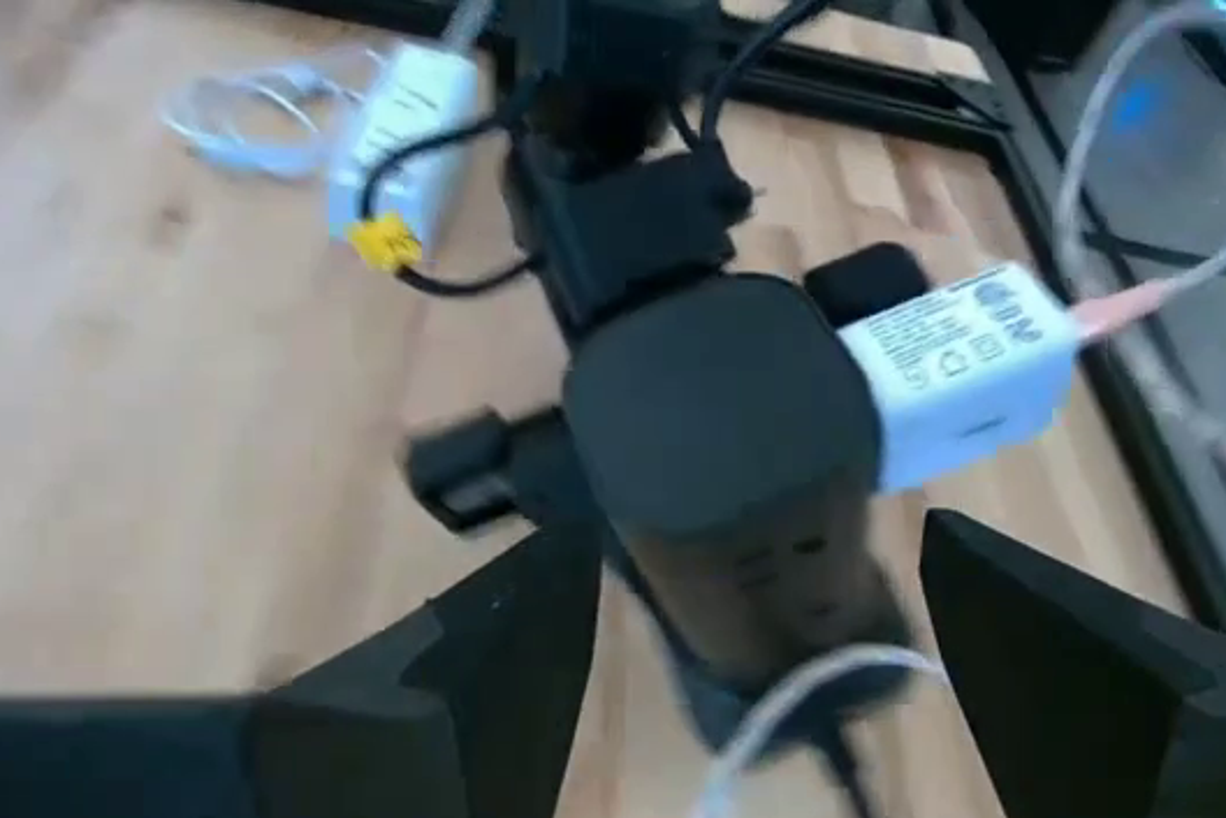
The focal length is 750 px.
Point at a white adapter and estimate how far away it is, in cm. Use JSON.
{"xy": [958, 369], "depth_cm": 15.1}
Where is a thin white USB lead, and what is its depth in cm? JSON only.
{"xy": [793, 684], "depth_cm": 21.0}
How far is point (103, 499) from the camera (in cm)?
29.4
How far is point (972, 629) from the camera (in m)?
0.091
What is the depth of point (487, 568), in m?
0.082
